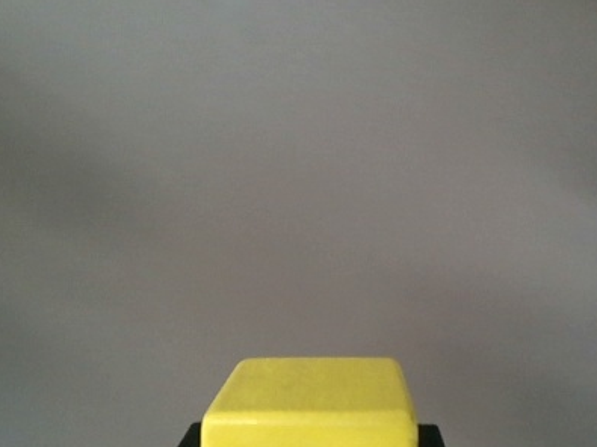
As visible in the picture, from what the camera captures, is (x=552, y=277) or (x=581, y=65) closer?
(x=581, y=65)

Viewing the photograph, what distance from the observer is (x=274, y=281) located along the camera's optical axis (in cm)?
51.1

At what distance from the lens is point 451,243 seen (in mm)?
480

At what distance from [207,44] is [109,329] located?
26.6cm

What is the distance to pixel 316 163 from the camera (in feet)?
1.60

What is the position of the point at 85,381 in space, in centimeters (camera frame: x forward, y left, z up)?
(55.7, 19.6, -14.7)

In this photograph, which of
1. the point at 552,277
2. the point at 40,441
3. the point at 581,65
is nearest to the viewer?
the point at 581,65

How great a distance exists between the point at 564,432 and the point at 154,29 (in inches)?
19.31

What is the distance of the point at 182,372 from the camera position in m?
0.54

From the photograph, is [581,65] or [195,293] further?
[195,293]

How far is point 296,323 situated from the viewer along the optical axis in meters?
0.51

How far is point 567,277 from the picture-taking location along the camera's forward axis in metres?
0.47

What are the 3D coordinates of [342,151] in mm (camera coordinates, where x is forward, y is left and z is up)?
(483, -37, 59)

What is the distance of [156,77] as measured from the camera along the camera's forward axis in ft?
1.63

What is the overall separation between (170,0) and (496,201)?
310mm

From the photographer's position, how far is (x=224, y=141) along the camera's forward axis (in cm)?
49.8

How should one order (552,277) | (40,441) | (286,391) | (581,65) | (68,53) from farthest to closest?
(40,441), (68,53), (552,277), (581,65), (286,391)

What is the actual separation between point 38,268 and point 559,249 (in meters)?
0.46

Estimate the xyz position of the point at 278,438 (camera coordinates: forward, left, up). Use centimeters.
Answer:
(12.9, 0.4, -4.8)

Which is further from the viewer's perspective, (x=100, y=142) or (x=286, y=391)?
(x=100, y=142)

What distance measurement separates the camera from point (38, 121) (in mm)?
521

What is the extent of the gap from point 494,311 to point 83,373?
37.7 centimetres

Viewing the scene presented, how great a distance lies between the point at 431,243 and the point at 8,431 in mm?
440
